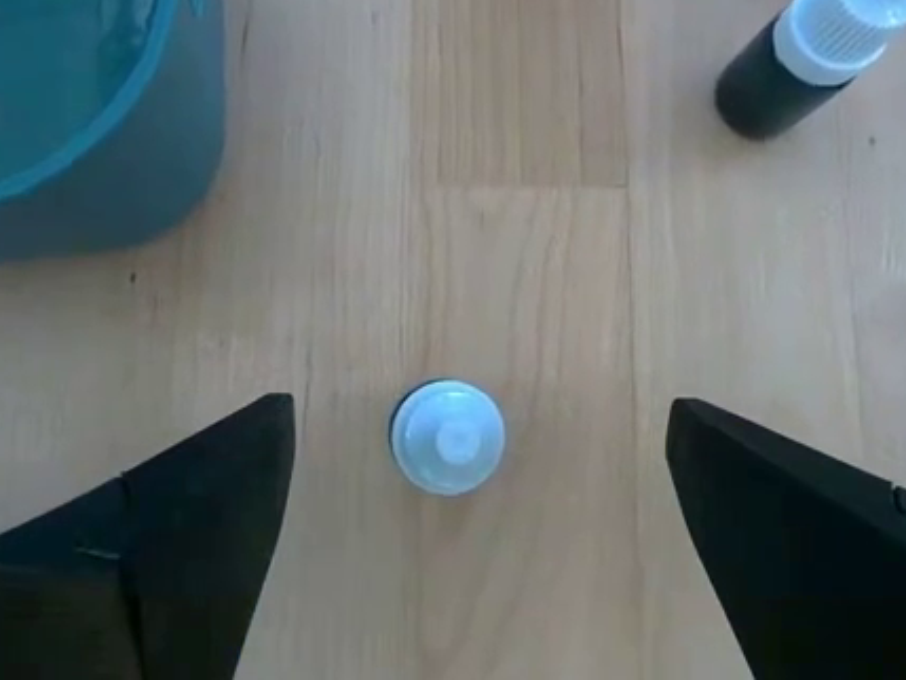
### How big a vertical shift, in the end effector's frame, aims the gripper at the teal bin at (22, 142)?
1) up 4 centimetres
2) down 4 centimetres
1)

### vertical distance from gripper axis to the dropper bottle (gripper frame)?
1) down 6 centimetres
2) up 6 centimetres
2)

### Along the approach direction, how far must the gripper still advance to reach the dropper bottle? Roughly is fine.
3 centimetres

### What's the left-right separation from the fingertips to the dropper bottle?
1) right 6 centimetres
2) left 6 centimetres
1)

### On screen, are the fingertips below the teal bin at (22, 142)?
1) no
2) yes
2)

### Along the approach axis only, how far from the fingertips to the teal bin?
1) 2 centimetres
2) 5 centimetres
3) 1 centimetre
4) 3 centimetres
2)

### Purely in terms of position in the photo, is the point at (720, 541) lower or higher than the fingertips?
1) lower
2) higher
1)

